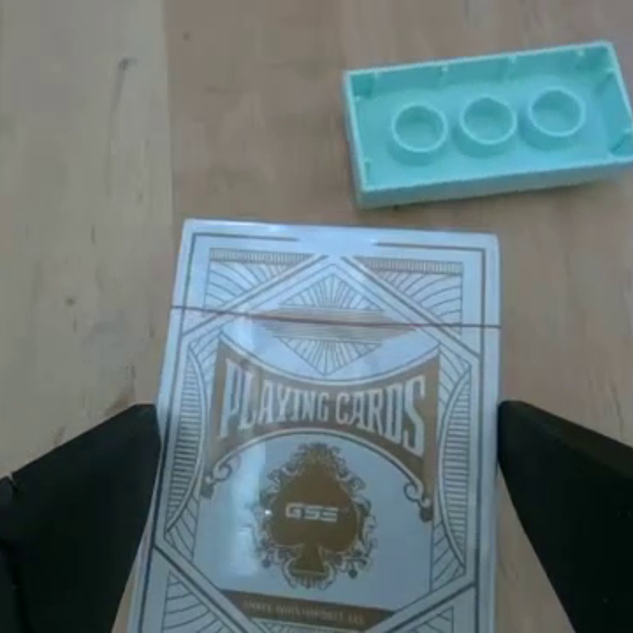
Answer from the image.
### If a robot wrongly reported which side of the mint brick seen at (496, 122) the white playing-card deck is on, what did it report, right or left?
right

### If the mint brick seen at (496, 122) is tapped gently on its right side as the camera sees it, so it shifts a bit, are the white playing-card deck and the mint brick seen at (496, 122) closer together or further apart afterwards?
closer together

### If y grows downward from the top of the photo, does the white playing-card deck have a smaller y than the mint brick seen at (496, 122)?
no

